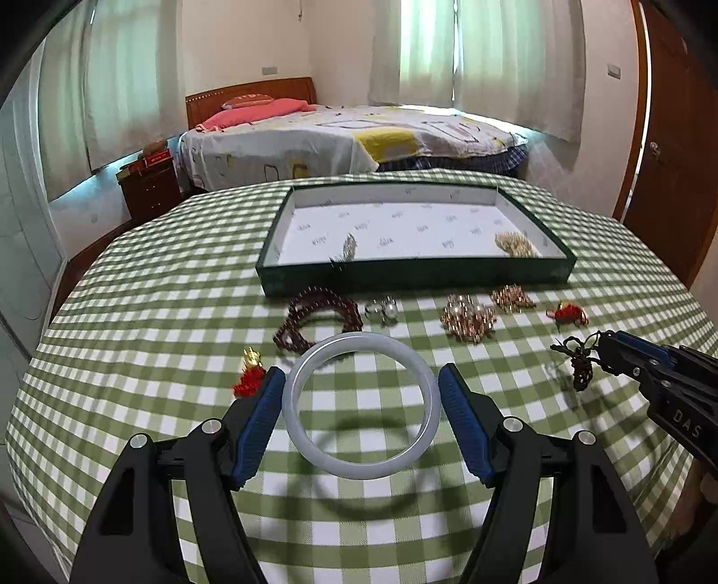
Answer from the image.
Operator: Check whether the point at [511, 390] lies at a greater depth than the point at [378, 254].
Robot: No.
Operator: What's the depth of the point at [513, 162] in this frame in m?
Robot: 1.26 m.
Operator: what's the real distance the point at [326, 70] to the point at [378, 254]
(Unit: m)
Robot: 2.86 m.
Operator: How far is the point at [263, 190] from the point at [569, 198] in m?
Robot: 1.81 m.
